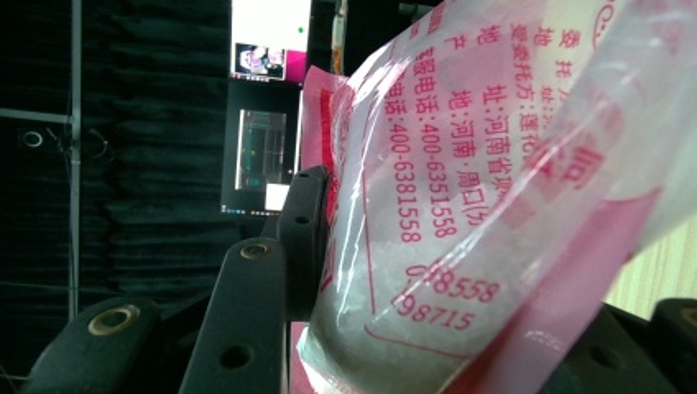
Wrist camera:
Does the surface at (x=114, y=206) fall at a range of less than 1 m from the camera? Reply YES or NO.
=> NO.
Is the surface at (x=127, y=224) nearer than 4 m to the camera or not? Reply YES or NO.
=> YES.
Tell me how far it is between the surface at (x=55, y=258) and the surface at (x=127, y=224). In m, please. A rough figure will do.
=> Roughly 0.5 m.
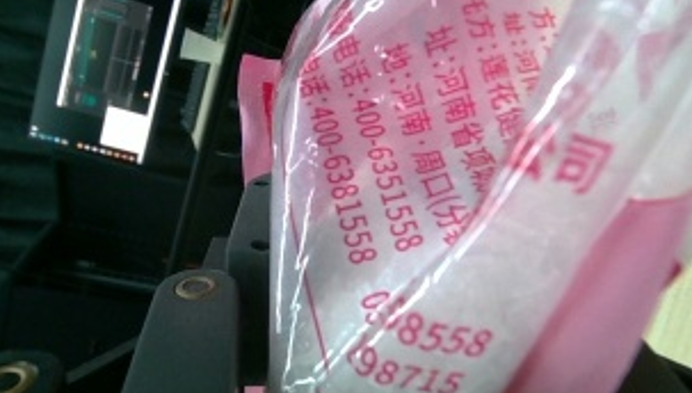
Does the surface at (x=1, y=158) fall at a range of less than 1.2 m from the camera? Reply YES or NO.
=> NO.
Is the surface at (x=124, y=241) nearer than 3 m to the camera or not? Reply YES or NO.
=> YES.
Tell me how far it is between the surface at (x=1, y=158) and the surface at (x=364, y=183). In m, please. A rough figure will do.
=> Roughly 2.2 m.
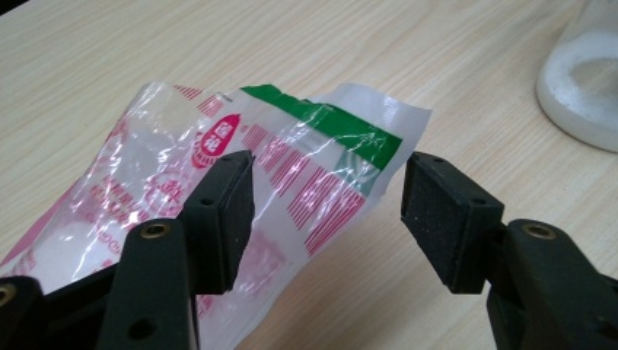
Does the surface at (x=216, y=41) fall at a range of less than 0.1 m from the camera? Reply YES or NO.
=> NO.
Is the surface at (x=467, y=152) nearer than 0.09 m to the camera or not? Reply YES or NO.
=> NO.
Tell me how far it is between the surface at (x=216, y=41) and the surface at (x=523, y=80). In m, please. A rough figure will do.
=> Roughly 0.2 m.
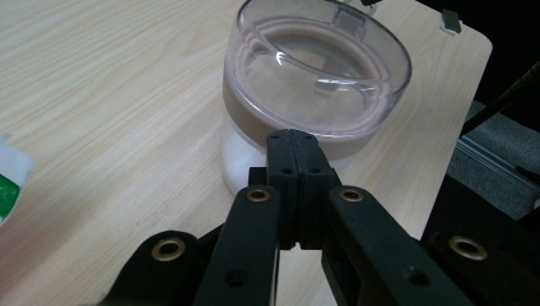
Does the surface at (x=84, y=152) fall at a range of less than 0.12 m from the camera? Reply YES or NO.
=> NO.
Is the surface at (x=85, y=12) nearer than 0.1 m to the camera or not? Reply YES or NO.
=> NO.
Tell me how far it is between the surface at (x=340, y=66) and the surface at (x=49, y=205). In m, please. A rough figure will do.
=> Roughly 0.2 m.
